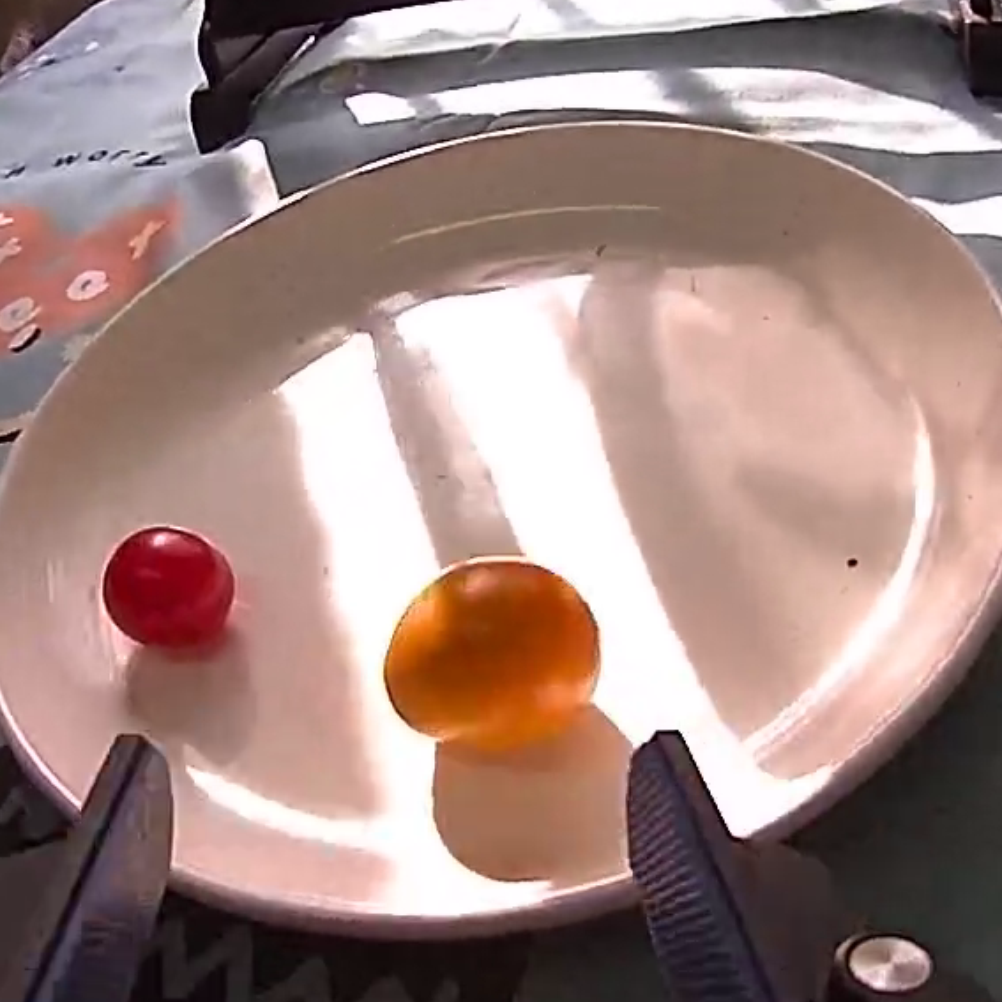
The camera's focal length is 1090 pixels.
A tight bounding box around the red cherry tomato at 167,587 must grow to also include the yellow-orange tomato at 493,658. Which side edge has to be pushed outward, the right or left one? right
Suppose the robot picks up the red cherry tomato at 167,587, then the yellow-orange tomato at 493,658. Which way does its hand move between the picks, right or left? right
